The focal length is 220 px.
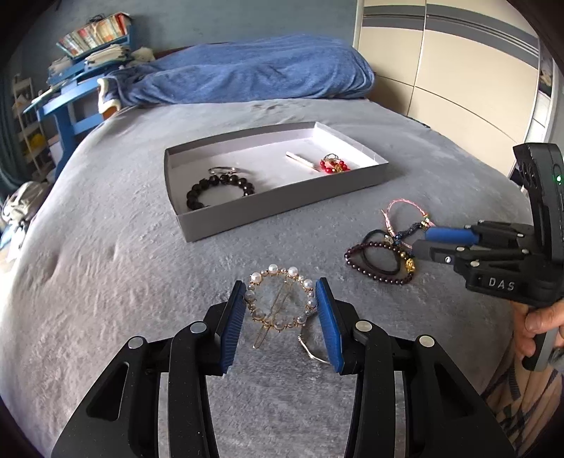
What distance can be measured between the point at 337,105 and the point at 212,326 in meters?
0.94

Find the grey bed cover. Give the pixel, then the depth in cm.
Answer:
(106, 282), 15.6 cm

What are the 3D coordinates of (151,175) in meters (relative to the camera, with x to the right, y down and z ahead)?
(-0.211, -0.093, 0.296)

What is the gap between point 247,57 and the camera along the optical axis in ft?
2.75

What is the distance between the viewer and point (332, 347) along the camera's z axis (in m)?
0.07

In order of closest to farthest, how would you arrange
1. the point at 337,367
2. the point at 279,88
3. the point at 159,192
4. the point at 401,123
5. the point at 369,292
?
the point at 337,367, the point at 369,292, the point at 159,192, the point at 401,123, the point at 279,88

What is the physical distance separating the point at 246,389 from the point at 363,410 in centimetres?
9.9

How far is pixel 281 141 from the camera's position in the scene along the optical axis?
0.38 meters

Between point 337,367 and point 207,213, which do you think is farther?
point 207,213

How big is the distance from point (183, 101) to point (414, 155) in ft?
2.99

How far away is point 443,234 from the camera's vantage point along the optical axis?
0.17 m

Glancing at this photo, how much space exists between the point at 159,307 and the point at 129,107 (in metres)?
0.98

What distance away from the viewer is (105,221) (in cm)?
21.4

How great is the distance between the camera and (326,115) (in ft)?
2.00

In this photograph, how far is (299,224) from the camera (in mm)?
228

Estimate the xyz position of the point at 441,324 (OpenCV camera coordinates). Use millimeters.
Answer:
(141, 81, 141)

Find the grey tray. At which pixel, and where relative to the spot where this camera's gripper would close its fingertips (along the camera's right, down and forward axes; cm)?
(282, 204), offset (0.1, -6.5, 9.9)

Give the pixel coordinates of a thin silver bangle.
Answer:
[310, 347]

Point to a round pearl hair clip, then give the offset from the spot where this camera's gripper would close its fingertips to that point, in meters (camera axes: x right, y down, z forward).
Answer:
(280, 300), offset (-0.001, 0.018, 0.034)

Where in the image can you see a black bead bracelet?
[219,192]

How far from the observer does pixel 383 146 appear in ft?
1.45

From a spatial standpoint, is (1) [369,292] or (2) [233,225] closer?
(1) [369,292]
